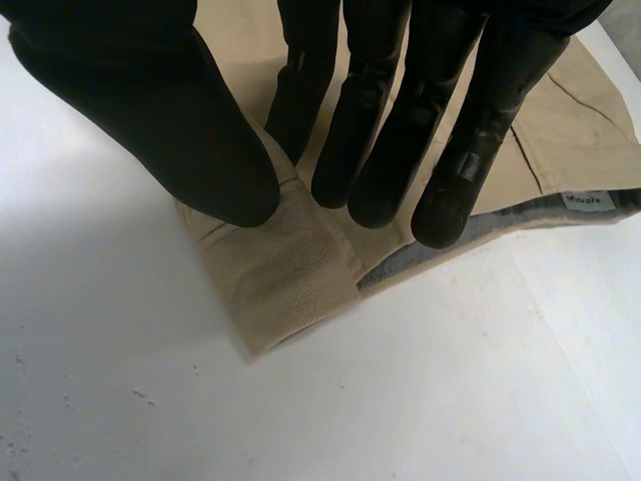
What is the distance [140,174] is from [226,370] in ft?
0.24

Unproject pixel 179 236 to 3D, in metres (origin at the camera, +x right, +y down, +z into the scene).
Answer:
(-0.047, 0.000, 0.134)

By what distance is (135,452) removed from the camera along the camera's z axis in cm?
10.6

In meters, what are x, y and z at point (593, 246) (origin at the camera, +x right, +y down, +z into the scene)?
(0.201, 0.006, 0.284)

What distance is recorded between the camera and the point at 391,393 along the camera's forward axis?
0.497ft

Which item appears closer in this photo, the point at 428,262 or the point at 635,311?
the point at 428,262

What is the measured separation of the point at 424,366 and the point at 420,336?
0.041 ft

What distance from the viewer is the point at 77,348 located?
0.11m

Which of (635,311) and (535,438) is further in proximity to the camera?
(635,311)

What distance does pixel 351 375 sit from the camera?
0.15m

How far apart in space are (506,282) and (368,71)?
143 millimetres

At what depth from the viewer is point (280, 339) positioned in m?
0.13

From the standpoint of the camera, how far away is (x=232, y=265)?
5.10 inches

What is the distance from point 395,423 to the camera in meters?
0.15

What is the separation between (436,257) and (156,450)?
14.2 centimetres

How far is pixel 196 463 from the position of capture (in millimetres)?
112

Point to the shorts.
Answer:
(291, 271)
